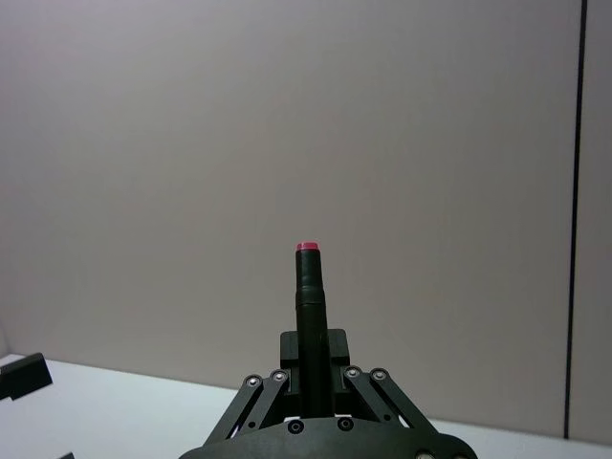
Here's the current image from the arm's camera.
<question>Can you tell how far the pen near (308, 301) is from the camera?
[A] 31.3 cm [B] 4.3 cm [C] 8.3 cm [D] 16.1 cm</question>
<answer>D</answer>
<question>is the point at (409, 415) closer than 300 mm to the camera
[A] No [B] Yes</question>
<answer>B</answer>
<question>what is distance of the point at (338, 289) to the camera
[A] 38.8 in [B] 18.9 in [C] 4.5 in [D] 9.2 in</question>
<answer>B</answer>
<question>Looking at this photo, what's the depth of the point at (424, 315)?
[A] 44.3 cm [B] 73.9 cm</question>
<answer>A</answer>
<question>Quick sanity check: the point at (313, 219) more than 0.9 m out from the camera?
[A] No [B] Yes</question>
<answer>A</answer>
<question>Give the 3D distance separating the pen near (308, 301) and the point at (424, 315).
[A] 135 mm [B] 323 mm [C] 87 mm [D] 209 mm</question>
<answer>B</answer>
